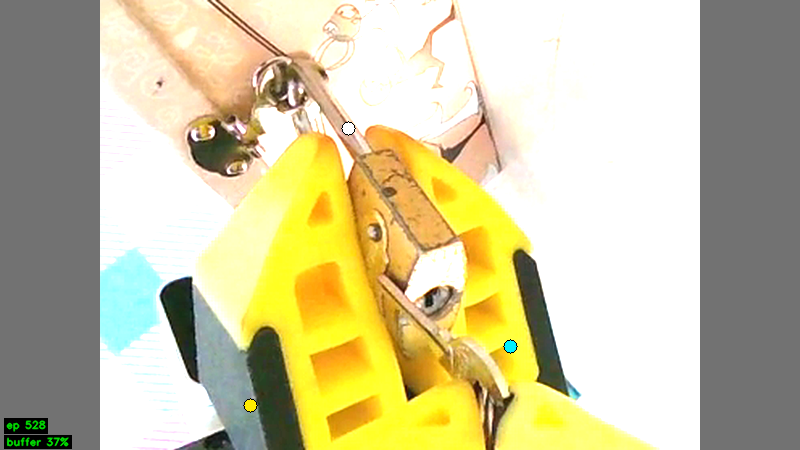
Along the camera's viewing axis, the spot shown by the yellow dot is 4 inches out.
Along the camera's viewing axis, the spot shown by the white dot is 5 inches out.
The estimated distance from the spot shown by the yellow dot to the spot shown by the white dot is 2 inches.
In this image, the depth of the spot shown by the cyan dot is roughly 5 inches.
